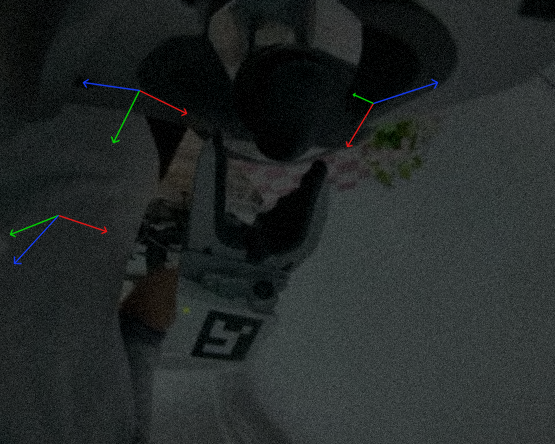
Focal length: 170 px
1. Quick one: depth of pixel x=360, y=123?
90 millimeters
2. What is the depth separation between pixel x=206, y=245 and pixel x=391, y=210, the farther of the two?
518 millimeters
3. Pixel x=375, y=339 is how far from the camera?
636 millimeters
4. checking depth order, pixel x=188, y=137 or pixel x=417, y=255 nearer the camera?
pixel x=417, y=255
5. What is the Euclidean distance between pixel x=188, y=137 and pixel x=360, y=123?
1536 millimeters
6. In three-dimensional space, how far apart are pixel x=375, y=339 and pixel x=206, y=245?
870 millimeters
